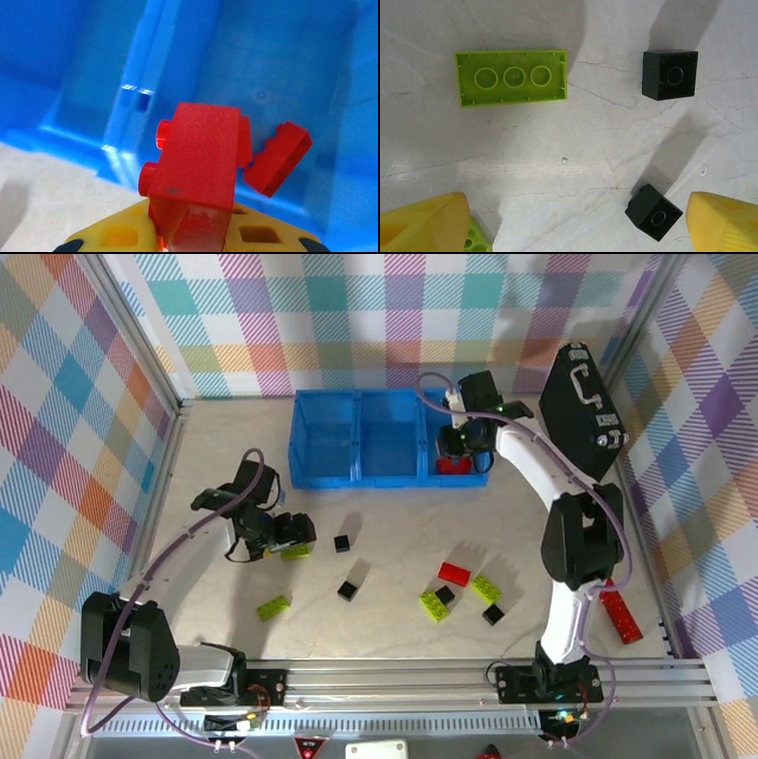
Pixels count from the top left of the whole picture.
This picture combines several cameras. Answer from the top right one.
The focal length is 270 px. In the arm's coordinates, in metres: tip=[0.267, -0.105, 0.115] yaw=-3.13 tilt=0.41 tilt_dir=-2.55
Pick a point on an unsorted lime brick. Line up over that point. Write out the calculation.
Unsorted lime brick: at (511, 77)
Going straight down, the gripper lands at: (526, 125)
Error right in the picture: about -0.010 m
Error up in the picture: about 0.035 m
Picture right, in the arm's axes = (cos(yaw), sin(yaw)) = (cos(-3.13), sin(-3.13)) = (-1.000, -0.012)
Picture up, in the arm's axes = (-sin(yaw), cos(yaw)) = (0.012, -1.000)
Move = error right * picture right + error up * picture up = -0.010 * (-1.000, -0.012) + 0.035 * (0.012, -1.000) = (0.010, -0.035) m
Goal = tip + move = (0.267, -0.105) + (0.010, -0.035) = (0.277, -0.140) m
Distance to move = sqrt(0.010^2 + (-0.035)^2) = 0.036 m
Lined up before the move (within 0.02 m)? 0.036 >= 0.02, so no
